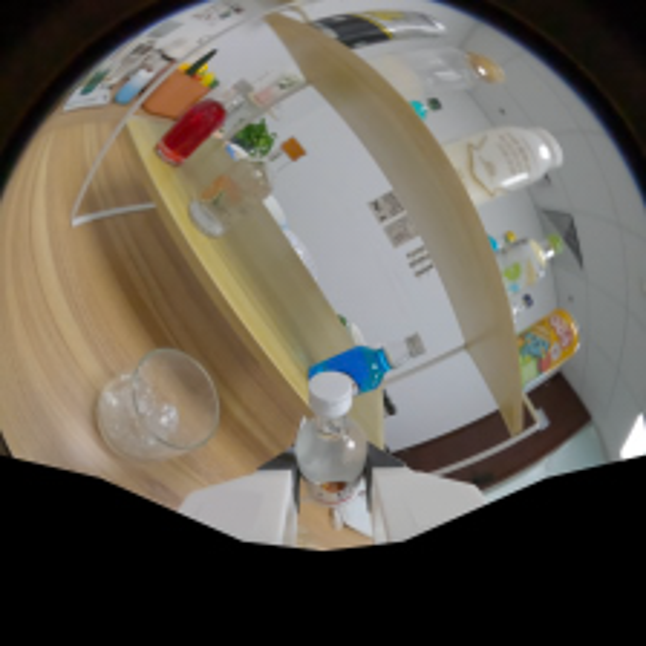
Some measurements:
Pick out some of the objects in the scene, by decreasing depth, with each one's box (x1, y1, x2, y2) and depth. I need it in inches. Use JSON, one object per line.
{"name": "green potted plant", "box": [234, 118, 277, 159], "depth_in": 40.1}
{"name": "wooden shelf", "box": [127, 115, 384, 447], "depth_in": 8.2}
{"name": "blue liquid bottle", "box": [309, 340, 412, 395], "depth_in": 7.6}
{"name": "clear drinking glass", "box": [190, 159, 271, 236], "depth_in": 5.9}
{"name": "clear bottle with green cap", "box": [496, 234, 565, 297], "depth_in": 5.5}
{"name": "wooden shelf", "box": [265, 14, 522, 435], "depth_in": 5.5}

